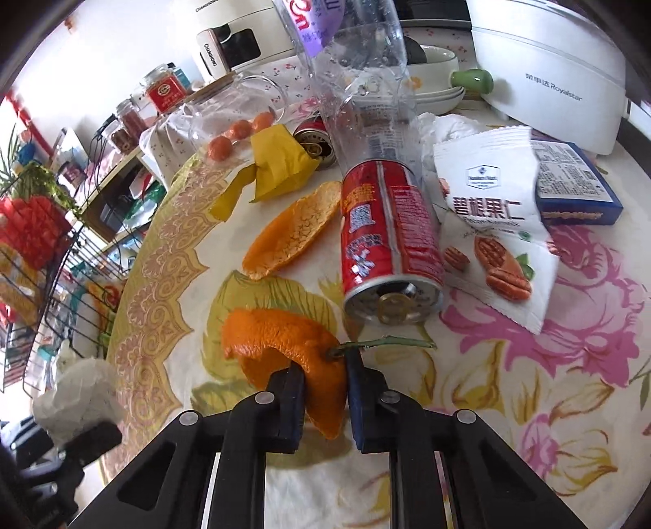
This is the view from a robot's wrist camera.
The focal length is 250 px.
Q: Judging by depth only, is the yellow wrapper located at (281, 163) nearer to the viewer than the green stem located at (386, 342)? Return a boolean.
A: false
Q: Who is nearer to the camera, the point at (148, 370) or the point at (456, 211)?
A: The point at (456, 211) is closer to the camera.
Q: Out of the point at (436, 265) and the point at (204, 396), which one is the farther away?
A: The point at (204, 396) is deeper.
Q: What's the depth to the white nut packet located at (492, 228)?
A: Looks like 0.106 m.
